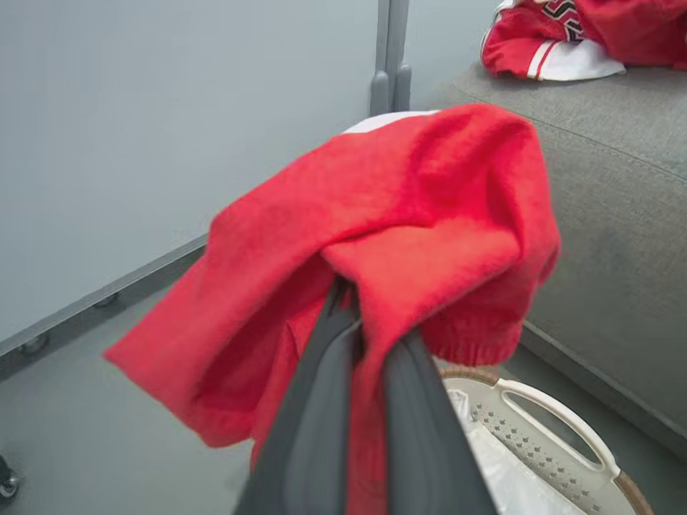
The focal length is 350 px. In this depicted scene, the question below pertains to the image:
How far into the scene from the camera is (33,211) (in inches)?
15.01

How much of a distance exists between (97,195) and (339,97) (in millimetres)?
406

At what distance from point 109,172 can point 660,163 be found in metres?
0.56

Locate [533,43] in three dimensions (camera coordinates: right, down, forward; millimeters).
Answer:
(206, -233, 356)

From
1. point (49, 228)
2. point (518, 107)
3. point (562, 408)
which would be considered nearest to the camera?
point (562, 408)

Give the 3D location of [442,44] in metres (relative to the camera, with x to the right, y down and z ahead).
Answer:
(0.217, -0.464, 0.728)

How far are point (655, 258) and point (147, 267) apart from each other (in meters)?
0.61

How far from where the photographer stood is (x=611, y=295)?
316mm

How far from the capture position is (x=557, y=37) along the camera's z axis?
34.8cm

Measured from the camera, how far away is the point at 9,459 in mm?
413

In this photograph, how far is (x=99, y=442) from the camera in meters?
0.43

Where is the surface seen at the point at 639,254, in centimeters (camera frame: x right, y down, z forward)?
(25.6, -0.3, 28.5)

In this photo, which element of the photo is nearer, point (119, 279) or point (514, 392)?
point (514, 392)

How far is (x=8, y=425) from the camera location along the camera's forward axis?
0.44 meters

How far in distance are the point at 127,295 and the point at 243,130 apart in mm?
331

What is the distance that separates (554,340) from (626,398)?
0.316 ft

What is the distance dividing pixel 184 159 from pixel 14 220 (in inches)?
7.77

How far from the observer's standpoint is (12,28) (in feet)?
0.95

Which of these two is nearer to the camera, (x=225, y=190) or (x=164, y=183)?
(x=164, y=183)

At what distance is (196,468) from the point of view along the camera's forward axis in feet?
1.36

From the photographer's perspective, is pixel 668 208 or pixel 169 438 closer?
pixel 668 208

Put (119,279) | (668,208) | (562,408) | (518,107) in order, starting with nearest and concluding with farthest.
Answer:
(668,208)
(562,408)
(518,107)
(119,279)

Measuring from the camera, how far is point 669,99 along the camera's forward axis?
297 millimetres
